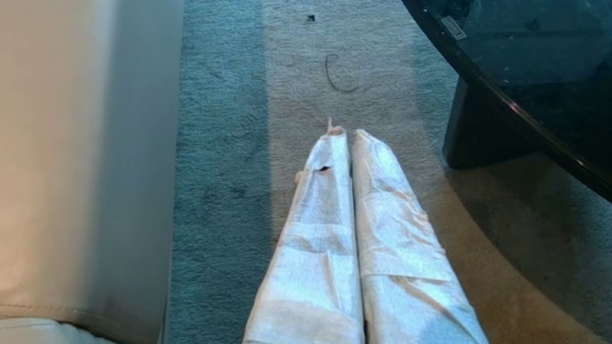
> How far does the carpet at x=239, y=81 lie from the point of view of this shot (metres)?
About 0.957 m
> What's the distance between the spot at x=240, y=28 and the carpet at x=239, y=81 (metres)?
About 0.139 m
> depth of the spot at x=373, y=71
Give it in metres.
About 0.975 m
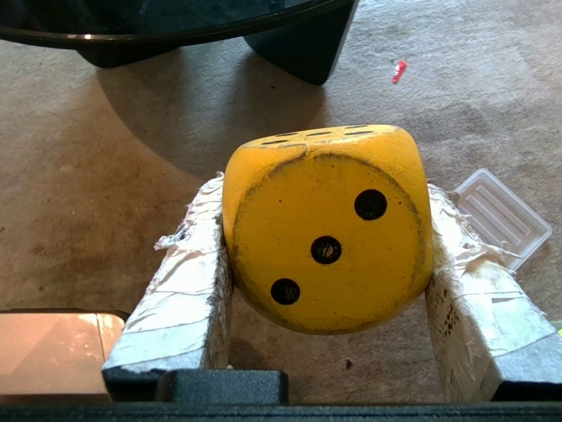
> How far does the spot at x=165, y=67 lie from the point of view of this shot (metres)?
About 0.962 m
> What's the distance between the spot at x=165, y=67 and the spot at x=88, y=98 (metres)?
About 0.203 m
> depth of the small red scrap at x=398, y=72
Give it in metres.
About 0.903 m
